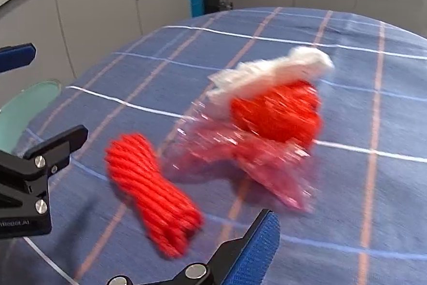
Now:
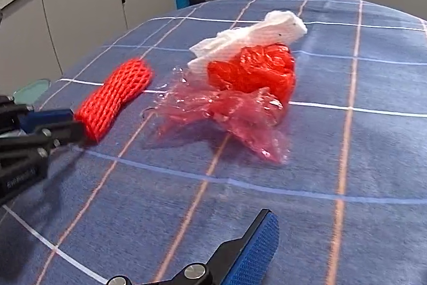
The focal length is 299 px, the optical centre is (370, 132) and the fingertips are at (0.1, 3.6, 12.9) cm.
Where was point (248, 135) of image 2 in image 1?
[273, 181]
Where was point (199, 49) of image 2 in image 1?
[221, 80]
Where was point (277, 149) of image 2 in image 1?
[302, 197]
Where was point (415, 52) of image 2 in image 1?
out of view
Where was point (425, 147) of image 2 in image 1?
out of view
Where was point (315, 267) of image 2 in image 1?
out of view
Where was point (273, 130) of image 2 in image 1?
[298, 176]
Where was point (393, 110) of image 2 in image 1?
[416, 155]
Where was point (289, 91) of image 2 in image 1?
[315, 135]
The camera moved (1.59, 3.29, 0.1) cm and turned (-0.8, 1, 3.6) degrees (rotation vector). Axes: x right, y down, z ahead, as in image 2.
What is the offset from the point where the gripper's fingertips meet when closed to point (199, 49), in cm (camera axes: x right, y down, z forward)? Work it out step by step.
In image 1: (221, 80)
Lens distortion: too large to triangulate
Estimated depth ≈ 21.3 cm
Right of the camera ≈ -14.2 cm
Down from the camera ≈ -6.9 cm
Offset = (right, down, depth) - fingertips = (-14.2, -6.9, 21.3) - (0.1, 3.6, 12.9) = (-14.3, -10.5, 8.4) cm
Is that point where the fingertips would close? no
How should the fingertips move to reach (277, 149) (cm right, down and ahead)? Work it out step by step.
In image 1: (302, 197)
Lens distortion: small
Without the rotation = (302, 197) rotated by (0.8, -1, -3.6) degrees = (301, 197)
Parallax in y = 197 - 149 = 48 px
Pixels from centre = 197 - 132 = 65 px
Depth = (focal length · move down - pixels from centre · move ahead) / parallax = (299 · 3.29 - 65 · 0.1) / 48 = (983.71 - 6.5) / 48 = 977.21 / 48 = 20.4 cm
Right of the camera ≈ -6.6 cm
Down from the camera ≈ 1.2 cm
Offset = (right, down, depth) - fingertips = (-6.6, 1.2, 20.4) - (0.1, 3.6, 12.9) = (-6.7, -2.4, 7.5) cm
Is that point where the fingertips would close? no
